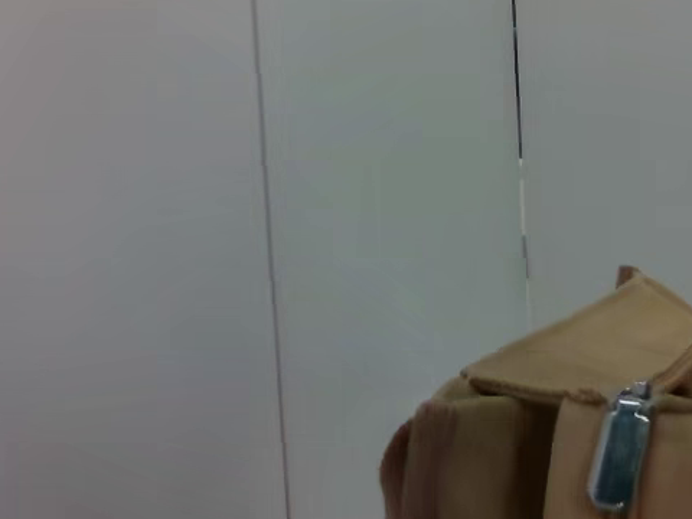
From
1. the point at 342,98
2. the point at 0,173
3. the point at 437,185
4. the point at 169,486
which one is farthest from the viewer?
the point at 437,185

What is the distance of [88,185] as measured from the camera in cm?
44.1

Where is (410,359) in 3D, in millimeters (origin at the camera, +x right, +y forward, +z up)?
(52, 709, -81)

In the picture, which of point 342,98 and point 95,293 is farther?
point 342,98

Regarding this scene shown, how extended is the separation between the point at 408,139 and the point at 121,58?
30.1cm

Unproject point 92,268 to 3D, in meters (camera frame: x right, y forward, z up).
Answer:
(-0.127, 0.442, -0.005)

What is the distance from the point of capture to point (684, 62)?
821 millimetres

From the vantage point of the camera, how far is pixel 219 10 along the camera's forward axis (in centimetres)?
52.3

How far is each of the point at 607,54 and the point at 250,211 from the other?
470 mm

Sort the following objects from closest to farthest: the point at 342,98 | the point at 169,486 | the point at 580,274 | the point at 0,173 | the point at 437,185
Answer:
1. the point at 0,173
2. the point at 169,486
3. the point at 342,98
4. the point at 437,185
5. the point at 580,274

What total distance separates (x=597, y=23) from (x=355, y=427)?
471 millimetres

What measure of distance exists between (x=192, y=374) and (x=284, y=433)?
0.320 feet

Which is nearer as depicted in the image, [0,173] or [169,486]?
[0,173]

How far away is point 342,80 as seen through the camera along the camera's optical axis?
63.0 centimetres

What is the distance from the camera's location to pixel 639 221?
0.863m

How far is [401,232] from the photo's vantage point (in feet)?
2.286

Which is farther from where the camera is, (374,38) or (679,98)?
(679,98)

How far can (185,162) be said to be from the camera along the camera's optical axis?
496 millimetres

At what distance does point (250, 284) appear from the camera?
54.1 cm

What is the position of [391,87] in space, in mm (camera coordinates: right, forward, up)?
(36, 685, 135)

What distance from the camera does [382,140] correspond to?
67.4 centimetres

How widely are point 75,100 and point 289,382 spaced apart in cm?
23.4

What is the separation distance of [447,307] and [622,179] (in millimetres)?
239
